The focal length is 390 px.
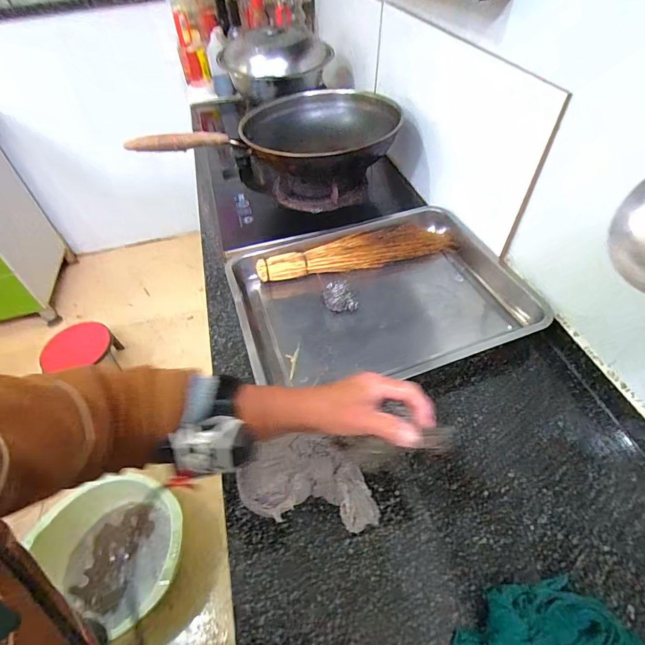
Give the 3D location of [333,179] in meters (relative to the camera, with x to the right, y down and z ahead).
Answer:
(0.025, -0.301, 0.807)

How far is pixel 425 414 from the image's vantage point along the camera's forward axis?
37.1 cm

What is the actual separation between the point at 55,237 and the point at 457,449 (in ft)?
7.79

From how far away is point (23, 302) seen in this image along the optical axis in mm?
1690

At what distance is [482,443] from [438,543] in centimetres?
13.5

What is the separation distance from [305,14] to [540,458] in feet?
5.09

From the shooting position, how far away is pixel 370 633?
1.258 ft

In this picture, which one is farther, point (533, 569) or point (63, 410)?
point (533, 569)

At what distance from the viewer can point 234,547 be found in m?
0.44

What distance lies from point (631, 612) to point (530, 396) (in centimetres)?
23.7

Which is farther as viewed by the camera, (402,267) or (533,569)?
(402,267)

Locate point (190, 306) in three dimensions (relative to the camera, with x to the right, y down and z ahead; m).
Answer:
(-0.614, -0.076, 1.811)

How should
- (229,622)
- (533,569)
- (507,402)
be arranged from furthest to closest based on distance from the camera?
(229,622) → (507,402) → (533,569)

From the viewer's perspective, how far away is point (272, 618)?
0.40 meters

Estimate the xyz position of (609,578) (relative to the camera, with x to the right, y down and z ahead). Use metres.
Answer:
(0.292, 0.260, 0.398)

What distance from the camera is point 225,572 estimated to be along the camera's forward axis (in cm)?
111.3

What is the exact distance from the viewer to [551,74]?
1.989 ft

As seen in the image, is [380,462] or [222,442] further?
[380,462]

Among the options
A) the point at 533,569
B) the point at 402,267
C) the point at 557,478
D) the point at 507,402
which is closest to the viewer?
the point at 533,569

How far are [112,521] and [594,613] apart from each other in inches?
48.29

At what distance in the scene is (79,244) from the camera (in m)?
2.29

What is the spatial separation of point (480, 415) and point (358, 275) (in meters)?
0.32

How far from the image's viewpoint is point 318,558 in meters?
0.43
